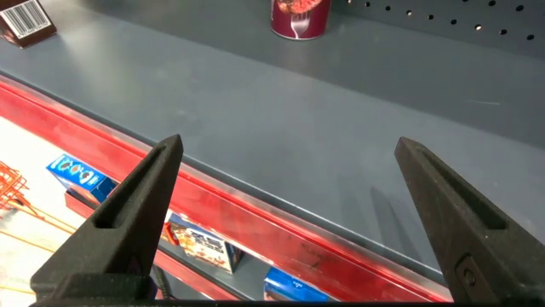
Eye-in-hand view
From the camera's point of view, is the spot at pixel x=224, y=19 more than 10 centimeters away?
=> Yes.
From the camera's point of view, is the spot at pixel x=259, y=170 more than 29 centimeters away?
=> No.
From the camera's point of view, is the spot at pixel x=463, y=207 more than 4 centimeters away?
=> Yes.
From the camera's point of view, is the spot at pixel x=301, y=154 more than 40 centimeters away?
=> No.
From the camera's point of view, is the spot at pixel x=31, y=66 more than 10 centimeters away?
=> Yes.
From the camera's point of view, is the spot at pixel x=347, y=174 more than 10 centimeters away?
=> Yes.
